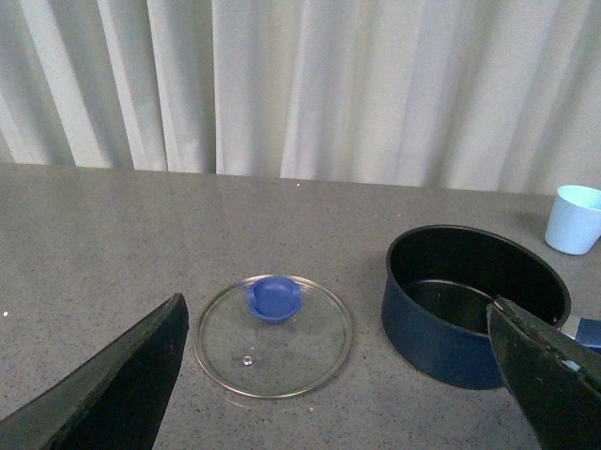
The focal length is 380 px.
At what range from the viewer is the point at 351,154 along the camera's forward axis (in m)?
0.73

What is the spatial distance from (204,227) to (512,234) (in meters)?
0.49

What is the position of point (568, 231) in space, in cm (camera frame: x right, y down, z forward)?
(38.3, 0.0, 52.8)

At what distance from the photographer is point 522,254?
395mm

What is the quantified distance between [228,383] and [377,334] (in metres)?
0.17

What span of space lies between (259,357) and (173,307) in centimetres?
30.6

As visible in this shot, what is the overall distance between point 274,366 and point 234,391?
48 mm

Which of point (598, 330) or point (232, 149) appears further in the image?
point (232, 149)

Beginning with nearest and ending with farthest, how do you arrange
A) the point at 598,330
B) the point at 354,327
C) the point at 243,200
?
1. the point at 598,330
2. the point at 354,327
3. the point at 243,200

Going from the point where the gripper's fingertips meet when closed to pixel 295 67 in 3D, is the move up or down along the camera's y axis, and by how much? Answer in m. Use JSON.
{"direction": "up", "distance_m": 0.295}

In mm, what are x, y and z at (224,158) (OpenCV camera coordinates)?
(-144, -139, 724)

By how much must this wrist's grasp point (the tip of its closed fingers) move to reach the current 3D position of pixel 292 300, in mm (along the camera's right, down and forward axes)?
(-16, 49, 276)

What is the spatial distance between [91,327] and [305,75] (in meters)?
0.49

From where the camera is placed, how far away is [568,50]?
0.59 meters

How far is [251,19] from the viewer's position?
0.59 m

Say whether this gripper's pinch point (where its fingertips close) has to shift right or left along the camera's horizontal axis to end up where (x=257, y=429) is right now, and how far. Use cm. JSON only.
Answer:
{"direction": "left", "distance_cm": 4.4}

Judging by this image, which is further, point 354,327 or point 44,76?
point 44,76

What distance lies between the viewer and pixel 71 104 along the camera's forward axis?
69.2 centimetres

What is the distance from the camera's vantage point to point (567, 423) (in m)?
0.07

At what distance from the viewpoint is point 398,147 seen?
27.02 inches

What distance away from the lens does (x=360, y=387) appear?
351 mm

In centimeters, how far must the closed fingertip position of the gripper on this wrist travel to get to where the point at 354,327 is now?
33.0

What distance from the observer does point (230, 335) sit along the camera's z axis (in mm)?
401

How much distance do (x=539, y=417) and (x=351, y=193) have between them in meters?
0.63

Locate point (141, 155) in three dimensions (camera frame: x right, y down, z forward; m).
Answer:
(-0.311, -0.149, 0.733)

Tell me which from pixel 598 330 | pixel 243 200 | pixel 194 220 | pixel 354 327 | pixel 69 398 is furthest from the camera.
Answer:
pixel 243 200

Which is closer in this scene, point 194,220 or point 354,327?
point 354,327
